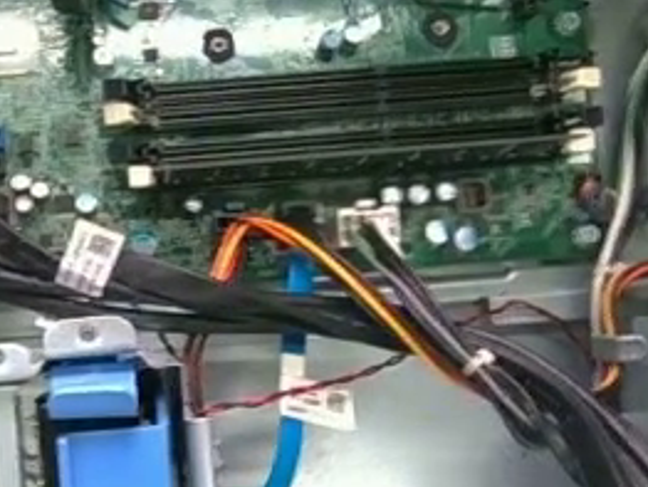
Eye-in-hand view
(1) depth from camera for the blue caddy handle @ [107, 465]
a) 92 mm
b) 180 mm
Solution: b
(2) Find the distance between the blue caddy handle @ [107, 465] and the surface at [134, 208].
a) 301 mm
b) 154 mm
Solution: b
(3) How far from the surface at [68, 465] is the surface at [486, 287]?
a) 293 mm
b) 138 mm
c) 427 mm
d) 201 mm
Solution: d
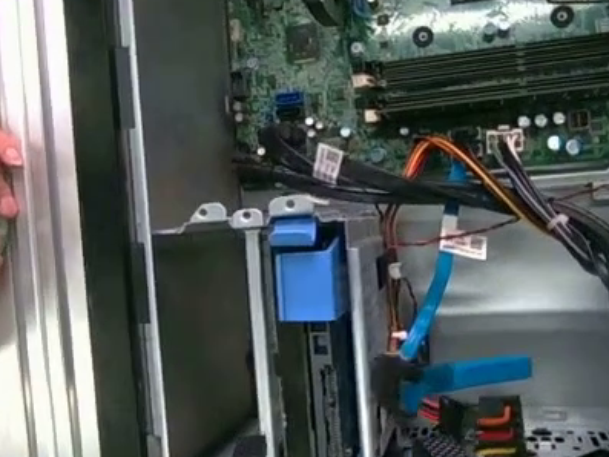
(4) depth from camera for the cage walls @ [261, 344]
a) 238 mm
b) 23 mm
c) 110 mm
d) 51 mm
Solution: a
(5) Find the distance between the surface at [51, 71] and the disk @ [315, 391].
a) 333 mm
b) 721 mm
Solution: a
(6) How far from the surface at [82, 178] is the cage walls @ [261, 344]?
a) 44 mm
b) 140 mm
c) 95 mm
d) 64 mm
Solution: c
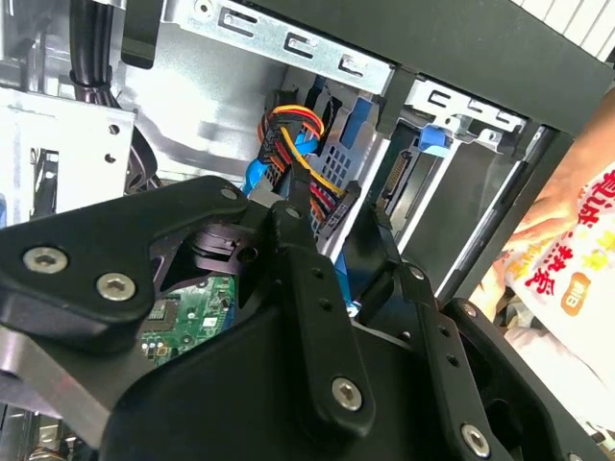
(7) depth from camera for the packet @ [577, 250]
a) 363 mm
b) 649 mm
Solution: b
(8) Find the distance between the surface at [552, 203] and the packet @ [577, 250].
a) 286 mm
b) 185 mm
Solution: a
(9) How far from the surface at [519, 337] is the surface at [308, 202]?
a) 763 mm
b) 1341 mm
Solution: a
